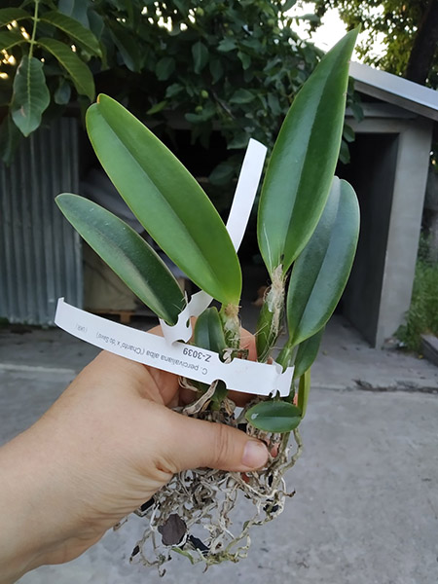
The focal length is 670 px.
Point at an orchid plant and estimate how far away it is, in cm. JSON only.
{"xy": [212, 264], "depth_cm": 38.6}
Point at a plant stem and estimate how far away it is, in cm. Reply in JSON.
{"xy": [231, 325], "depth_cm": 39.7}
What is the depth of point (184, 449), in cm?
40.8
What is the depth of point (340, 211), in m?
0.416
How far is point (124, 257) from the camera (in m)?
0.401
